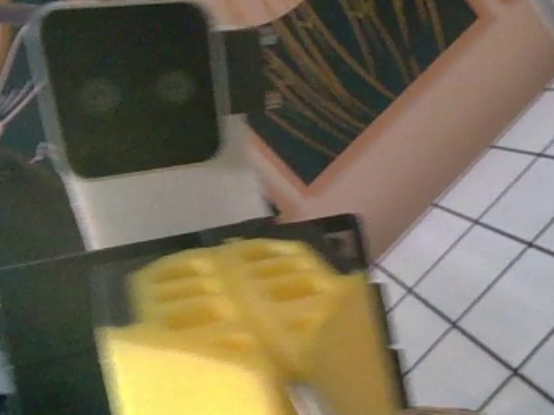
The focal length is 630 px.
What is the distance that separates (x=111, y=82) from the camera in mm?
163

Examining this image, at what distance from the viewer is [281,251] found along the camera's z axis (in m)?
0.142

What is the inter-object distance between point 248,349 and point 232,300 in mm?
20

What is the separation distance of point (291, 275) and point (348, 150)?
2.117 feet

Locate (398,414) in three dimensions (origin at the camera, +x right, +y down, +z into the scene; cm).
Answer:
(2.3, 3.9, 11.5)

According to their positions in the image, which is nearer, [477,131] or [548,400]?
[548,400]

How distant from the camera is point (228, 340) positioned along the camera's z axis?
10.5 centimetres

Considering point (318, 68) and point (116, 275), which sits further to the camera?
point (318, 68)

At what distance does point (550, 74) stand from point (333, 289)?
0.786m

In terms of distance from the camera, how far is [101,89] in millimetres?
163

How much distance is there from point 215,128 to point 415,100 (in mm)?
634

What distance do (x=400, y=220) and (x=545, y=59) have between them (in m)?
0.288

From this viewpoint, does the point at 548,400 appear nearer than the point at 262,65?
No

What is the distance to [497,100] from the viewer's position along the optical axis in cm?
78.6

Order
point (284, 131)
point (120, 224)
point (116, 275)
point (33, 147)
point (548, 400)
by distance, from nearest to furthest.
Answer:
point (116, 275), point (120, 224), point (548, 400), point (33, 147), point (284, 131)

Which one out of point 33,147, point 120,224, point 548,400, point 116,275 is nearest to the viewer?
point 116,275

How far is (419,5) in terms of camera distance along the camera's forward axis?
750mm

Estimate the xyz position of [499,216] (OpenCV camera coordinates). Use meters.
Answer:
(0.225, 0.009, 0.609)

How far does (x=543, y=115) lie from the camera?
69.5 cm

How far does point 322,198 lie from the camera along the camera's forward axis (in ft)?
2.505

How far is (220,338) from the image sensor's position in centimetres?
10.4

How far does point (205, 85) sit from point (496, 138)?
64.9cm

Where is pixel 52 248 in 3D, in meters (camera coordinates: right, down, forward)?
(-0.078, 0.015, 0.229)
